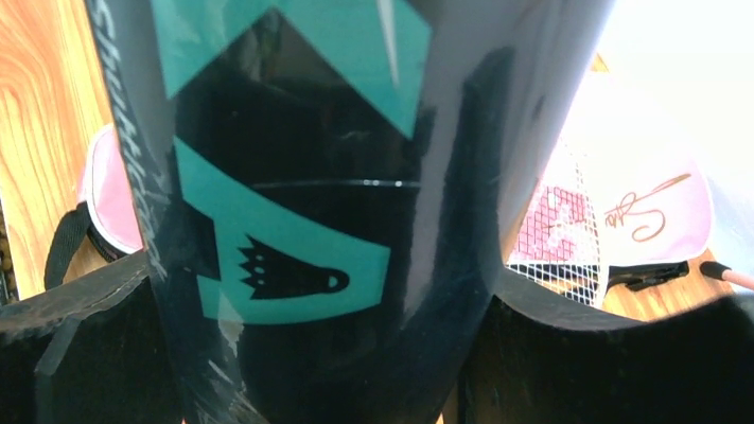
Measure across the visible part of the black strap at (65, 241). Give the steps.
True size: about 4.8 cm
Edge pixels: (45, 282), (86, 203)
Size in pixels = sqrt((86 - 45)^2 + (282 - 203)^2) = 89 px
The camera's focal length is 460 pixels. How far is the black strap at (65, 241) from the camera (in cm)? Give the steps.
Distance from the camera = focal length * true size / size in pixels = 460 * 4.8 / 89 = 24.8 cm
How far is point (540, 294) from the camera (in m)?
0.084
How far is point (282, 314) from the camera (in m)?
0.065
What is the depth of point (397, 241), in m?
0.060
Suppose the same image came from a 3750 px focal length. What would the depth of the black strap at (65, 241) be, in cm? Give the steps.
Distance from the camera = focal length * true size / size in pixels = 3750 * 4.8 / 89 = 202.2 cm
